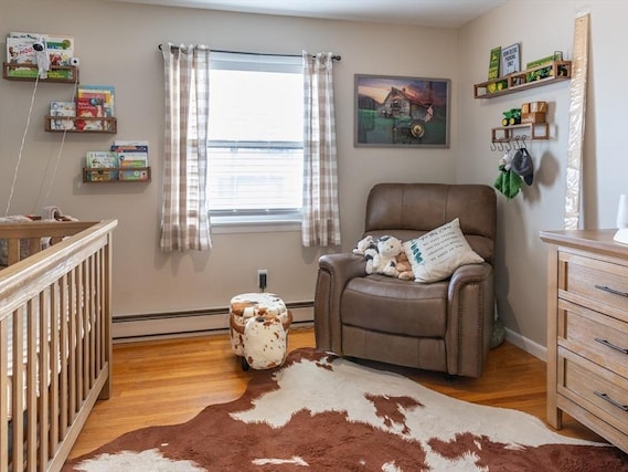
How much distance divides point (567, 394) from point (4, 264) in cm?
287

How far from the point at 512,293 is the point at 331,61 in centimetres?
198

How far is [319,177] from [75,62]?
5.47 ft

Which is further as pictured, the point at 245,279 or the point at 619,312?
the point at 245,279

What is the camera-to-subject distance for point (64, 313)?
5.76 ft

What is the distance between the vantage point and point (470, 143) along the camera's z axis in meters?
3.62

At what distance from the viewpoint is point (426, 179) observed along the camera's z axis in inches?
149

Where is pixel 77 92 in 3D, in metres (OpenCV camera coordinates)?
(-1.46, -0.89, 3.14)

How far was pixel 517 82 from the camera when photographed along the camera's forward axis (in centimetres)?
295

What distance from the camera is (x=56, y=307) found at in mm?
1667

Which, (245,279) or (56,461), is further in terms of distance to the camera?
(245,279)

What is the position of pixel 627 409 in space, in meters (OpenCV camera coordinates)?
(1.09, 0.60, 1.71)

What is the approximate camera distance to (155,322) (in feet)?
11.1

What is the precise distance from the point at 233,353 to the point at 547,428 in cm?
177

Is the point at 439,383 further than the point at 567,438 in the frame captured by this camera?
Yes

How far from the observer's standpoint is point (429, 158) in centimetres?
377

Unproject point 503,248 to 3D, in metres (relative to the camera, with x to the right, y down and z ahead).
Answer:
(1.25, 0.08, 3.28)

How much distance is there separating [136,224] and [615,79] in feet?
9.38

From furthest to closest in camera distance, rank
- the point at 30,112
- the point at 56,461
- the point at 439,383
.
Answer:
1. the point at 30,112
2. the point at 439,383
3. the point at 56,461

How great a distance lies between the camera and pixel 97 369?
7.65 ft

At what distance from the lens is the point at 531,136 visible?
2.87m

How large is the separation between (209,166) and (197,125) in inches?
11.4

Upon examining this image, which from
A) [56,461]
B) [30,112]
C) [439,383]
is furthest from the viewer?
[30,112]
